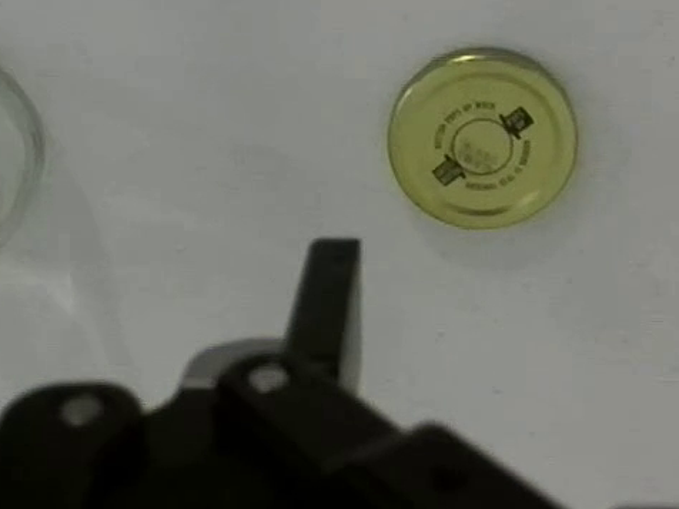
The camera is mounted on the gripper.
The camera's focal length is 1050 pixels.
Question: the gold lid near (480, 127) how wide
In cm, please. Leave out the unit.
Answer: 6.4

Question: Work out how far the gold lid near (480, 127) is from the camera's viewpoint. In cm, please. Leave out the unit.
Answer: 35.5

